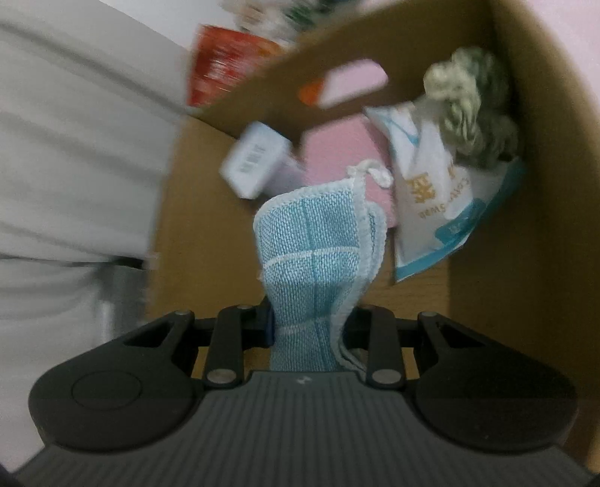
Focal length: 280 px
Can you tell how far the spot at pixel (125, 64) is from the camera? (Unit: cm) A rough figure will do.
105 centimetres

What's the length of the vector from the spot at pixel (436, 320) to the spot at pixel (237, 315)? (Unit: cm) A rough figure will do.
7 centimetres

Find the depth of the spot at pixel (436, 320). (Unit: cm) A rough figure will do.
8 centimetres

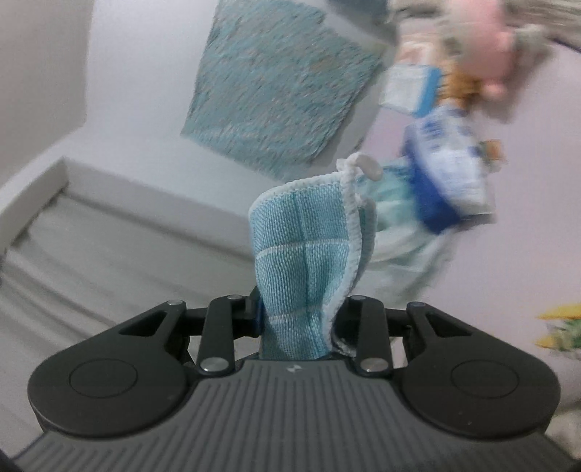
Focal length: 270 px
Can you tell how far the spot at pixel (478, 360) is from the camera? (Unit: cm) A rough figure will do.
5 centimetres

What's the length of the vector from the spot at pixel (230, 267) to the spot at pixel (127, 292)? (Unit: cm) A rough figure will do.
78 centimetres

Find the depth of the spot at pixel (127, 292). (Unit: cm) A rough figure will do.
155 centimetres

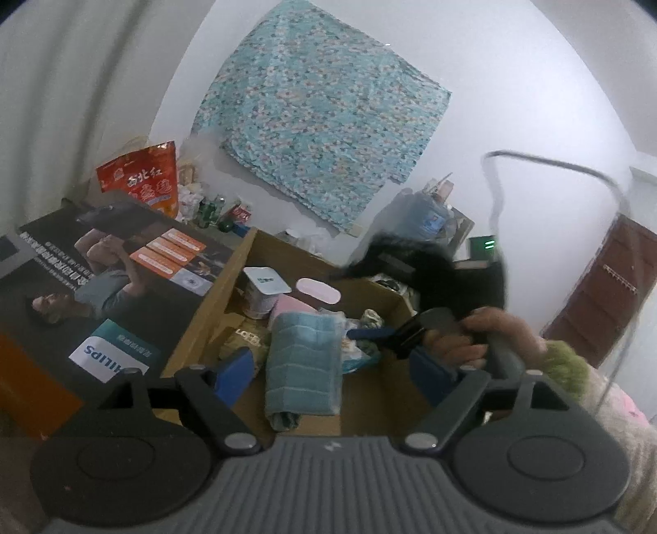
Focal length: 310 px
Can you tell how far the spot at pixel (190, 59) is from the camera? (Unit: cm) A rough figure will do.
107 centimetres

What's the length of the vector from the spot at pixel (517, 305) to the spot at pixel (190, 59)? (Unit: cm) A rough figure will do.
300 centimetres

Find the depth of the spot at pixel (517, 305). (Unit: cm) A rough figure will do.
240 centimetres

